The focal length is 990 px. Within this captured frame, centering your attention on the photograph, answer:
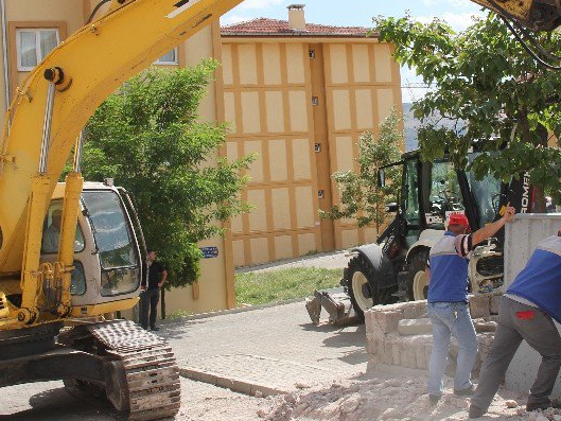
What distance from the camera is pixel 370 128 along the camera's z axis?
4612 cm

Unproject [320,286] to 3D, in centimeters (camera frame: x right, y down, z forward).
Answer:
(113, 213, 2770)

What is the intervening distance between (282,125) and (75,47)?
35175 mm

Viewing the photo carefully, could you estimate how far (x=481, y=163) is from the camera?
10849 mm

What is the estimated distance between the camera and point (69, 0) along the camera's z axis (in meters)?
26.9

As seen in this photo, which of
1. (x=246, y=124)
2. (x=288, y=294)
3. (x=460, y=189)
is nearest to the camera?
(x=460, y=189)

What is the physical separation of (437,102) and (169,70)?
11628mm

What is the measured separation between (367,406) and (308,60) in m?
37.1

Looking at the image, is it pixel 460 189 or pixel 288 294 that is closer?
pixel 460 189

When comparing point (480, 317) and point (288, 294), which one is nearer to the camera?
point (480, 317)

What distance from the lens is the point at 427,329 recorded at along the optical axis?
10585 mm

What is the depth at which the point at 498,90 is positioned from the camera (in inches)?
416

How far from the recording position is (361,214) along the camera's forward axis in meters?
38.4

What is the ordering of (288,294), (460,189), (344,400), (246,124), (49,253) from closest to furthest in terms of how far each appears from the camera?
(344,400)
(49,253)
(460,189)
(288,294)
(246,124)

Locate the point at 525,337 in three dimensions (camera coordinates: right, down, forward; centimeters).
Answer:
(197, 103, 790)

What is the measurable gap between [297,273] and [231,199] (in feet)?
41.6

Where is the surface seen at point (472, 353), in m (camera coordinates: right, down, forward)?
(1.73, 1.29, 8.87)

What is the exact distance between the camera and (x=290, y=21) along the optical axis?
45.7 m

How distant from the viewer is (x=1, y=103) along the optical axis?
26.3 metres

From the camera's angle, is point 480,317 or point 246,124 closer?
point 480,317

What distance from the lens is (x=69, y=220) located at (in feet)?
34.5

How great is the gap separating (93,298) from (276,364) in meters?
3.17

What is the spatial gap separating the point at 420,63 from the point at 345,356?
14.5 ft
